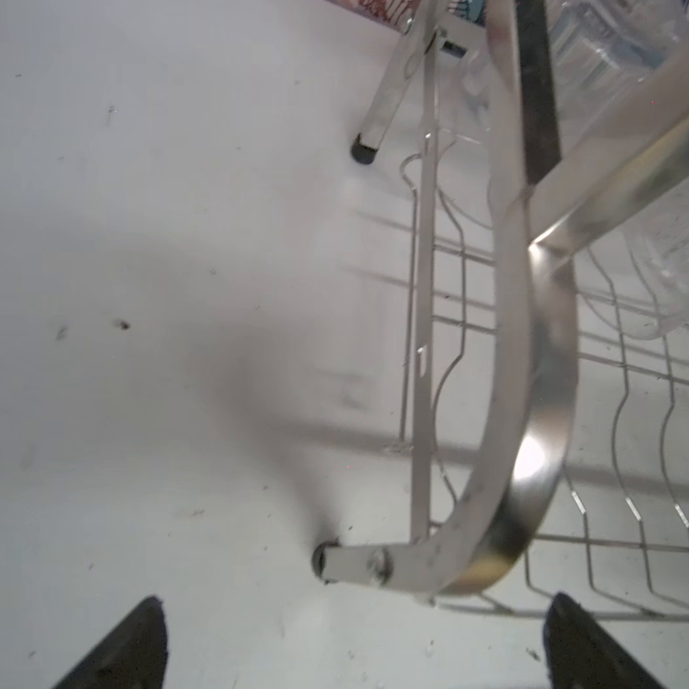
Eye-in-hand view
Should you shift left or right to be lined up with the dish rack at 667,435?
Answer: right
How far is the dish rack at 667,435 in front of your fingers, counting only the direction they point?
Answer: about 185 millimeters
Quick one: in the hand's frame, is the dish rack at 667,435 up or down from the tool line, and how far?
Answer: 90 millimeters down
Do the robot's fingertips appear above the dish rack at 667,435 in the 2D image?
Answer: no
